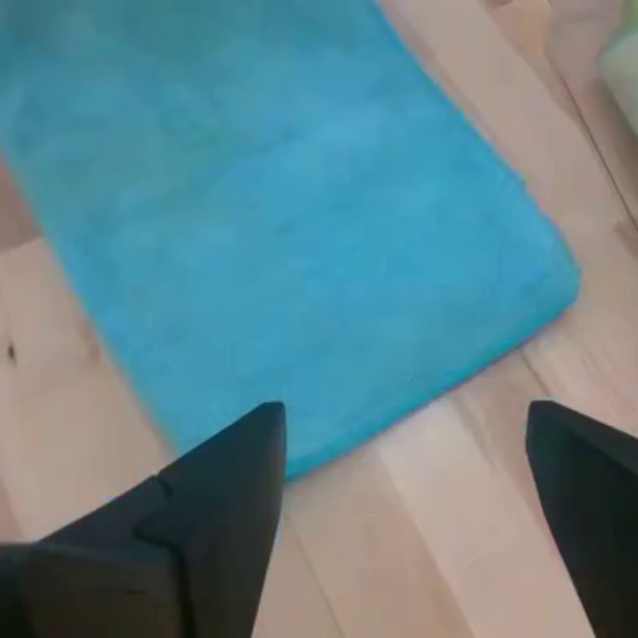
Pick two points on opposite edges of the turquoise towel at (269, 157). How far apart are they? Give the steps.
Actual span: about 20.5 cm
Opposite edges: (70, 277), (418, 68)
Span in the image = sqrt((418 - 70)^2 + (277 - 68)^2) = 406 px
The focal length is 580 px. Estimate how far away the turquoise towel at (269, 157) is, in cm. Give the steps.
Depth = focal length * actual span / span in the image = 580 * 20.5 / 406 = 29.3 cm
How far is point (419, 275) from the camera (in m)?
0.27
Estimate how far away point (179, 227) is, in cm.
27.2
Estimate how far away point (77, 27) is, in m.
0.30
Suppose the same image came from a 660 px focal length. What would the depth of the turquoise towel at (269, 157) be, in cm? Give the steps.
Depth = focal length * actual span / span in the image = 660 * 20.5 / 406 = 33.3 cm
